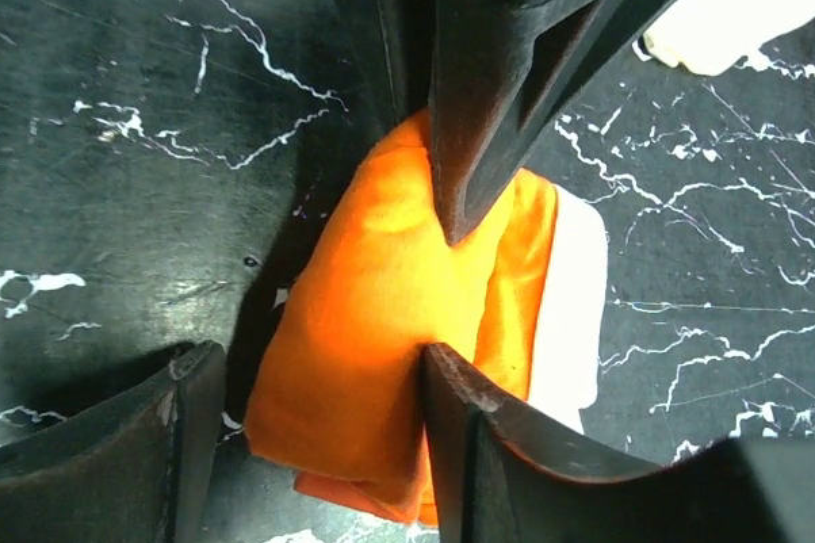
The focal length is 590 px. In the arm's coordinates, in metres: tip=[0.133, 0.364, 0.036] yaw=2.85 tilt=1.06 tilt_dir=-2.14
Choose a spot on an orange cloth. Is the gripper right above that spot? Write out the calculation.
Orange cloth: pixel (395, 291)
Going straight down, the gripper lands at: (320, 354)
Gap right in the picture ≈ 0.013 m
Gap up in the picture ≈ 0.014 m
Picture right, in the arm's axes = (cos(yaw), sin(yaw)) = (cos(2.85), sin(2.85)) = (-0.958, 0.287)
Picture up, in the arm's axes = (-sin(yaw), cos(yaw)) = (-0.287, -0.958)
Move = gap right × picture right + gap up × picture up = 0.013 × (-0.958, 0.287) + 0.014 × (-0.287, -0.958) = (-0.016, -0.010) m
Target = tip + move = (0.133, 0.364) + (-0.016, -0.010) = (0.117, 0.354) m
Distance to move = √((-0.016)² + (-0.010)²) = 0.019 m
Lined up (within 0.02 m)? 0.019 < 0.02, so yes
